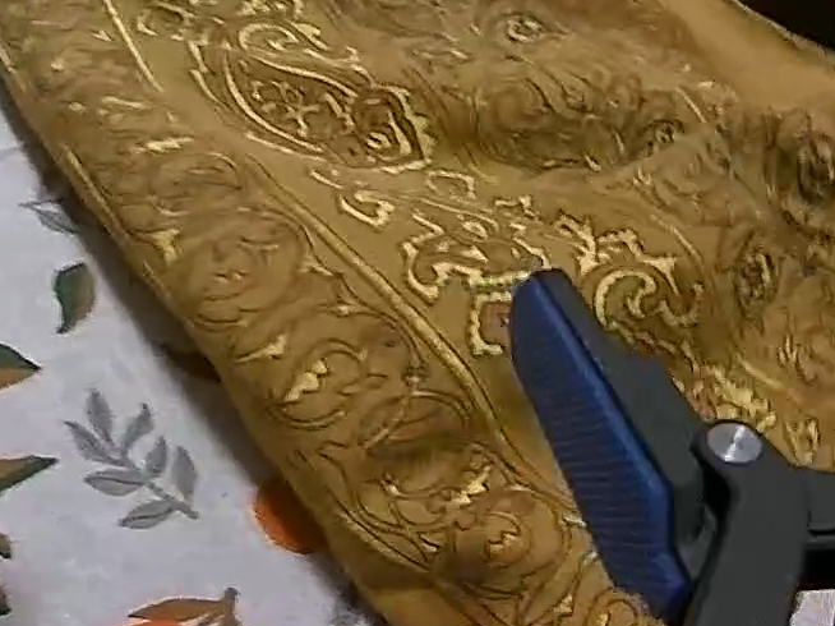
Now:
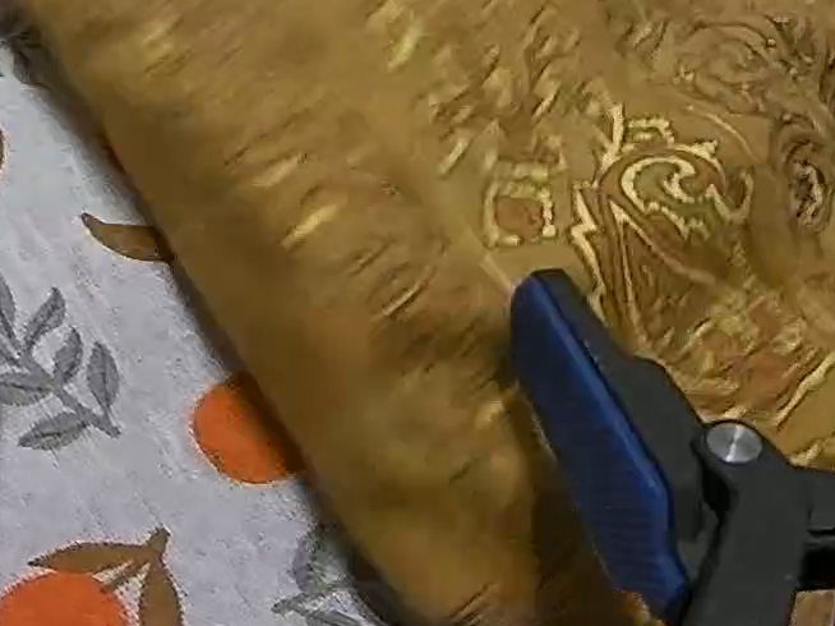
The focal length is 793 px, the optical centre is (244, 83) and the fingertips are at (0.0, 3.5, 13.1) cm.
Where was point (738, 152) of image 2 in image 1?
[690, 264]
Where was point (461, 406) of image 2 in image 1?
[434, 505]
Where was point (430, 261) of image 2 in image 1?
[408, 395]
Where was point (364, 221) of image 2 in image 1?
[354, 369]
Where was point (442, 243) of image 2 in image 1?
[421, 376]
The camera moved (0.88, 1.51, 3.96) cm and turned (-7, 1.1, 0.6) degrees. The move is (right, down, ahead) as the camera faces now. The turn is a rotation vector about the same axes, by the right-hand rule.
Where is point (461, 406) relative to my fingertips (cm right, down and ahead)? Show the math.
Same point in image 1: (434, 505)
Lens distortion: too large to triangulate
Depth ≈ 11.1 cm
Right of the camera ≈ 3.3 cm
Down from the camera ≈ 4.9 cm
Offset = (right, down, depth) − fingertips = (3.3, 4.9, 11.1) − (0.0, 3.5, 13.1) = (3.3, 1.4, -2.0) cm
Is that point where the fingertips would close? maybe
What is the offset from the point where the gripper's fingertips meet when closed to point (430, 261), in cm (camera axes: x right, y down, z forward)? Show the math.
Same point in image 1: (408, 395)
Lens distortion: too large to triangulate
Depth ≈ 12.5 cm
Right of the camera ≈ 3.1 cm
Down from the camera ≈ 2.9 cm
Offset = (right, down, depth) − fingertips = (3.1, 2.9, 12.5) − (0.0, 3.5, 13.1) = (3.1, -0.6, -0.6) cm
Is that point where the fingertips would close? maybe
